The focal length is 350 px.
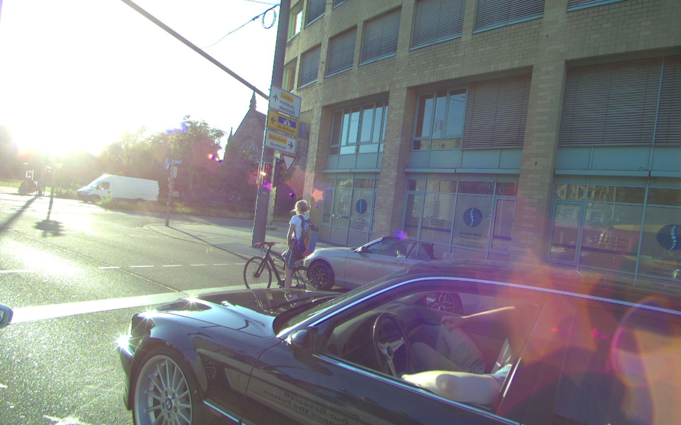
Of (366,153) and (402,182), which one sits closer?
(402,182)

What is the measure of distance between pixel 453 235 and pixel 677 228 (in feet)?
20.4

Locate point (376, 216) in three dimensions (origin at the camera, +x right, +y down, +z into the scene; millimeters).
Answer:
(1458, -214, 14901)

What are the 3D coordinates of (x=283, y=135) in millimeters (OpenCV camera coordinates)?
(-2289, -3232, 13619)

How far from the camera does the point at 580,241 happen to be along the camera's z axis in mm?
10795

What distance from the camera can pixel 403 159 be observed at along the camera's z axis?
14.5 metres

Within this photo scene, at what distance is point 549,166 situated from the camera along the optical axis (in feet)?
35.1

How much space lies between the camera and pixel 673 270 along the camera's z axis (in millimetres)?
9569

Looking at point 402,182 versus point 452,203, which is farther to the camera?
point 402,182

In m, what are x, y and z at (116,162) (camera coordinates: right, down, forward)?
(-50.43, -12.91, 78.30)

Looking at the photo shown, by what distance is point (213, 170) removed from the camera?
2433 inches

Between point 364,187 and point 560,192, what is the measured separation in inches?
379

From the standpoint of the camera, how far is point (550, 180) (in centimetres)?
1071

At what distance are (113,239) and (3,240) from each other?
317 centimetres

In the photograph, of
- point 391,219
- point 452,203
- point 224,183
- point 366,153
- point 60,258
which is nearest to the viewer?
point 60,258

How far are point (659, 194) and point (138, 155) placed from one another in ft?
280

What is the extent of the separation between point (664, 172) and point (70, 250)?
1534 centimetres

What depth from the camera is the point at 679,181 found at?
9.57 m

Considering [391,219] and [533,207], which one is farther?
[391,219]

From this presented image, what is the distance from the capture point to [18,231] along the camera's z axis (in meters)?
10.1

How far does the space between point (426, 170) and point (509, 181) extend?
10.2 ft

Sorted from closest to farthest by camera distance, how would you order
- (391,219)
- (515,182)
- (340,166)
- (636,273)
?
1. (636,273)
2. (515,182)
3. (391,219)
4. (340,166)

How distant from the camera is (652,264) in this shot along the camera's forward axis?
9824 mm
